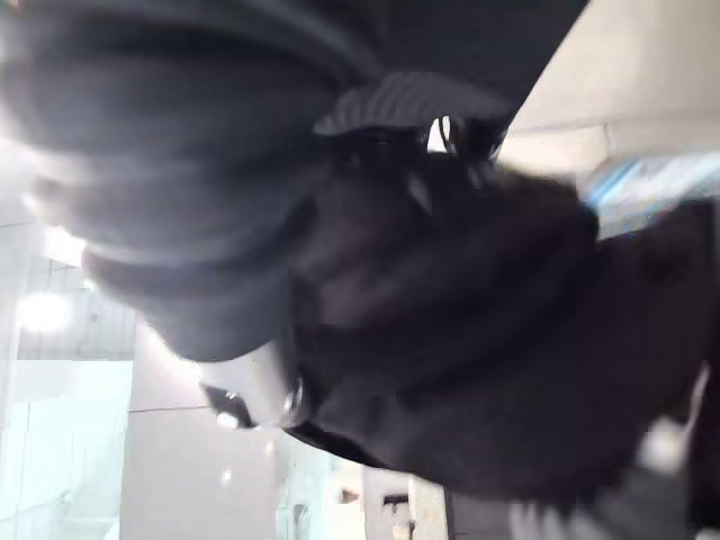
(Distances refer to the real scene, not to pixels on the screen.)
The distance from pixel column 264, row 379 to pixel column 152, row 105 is 12.5 centimeters.
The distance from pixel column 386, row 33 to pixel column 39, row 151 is 8.7 centimeters.
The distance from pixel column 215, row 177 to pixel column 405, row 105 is 8.0 centimeters.
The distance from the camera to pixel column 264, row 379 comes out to 16.2 centimeters.
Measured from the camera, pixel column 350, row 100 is 11.3 centimeters away.
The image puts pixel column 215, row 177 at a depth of 7.2 centimeters.
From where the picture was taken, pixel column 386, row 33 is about 9.8 centimeters away.
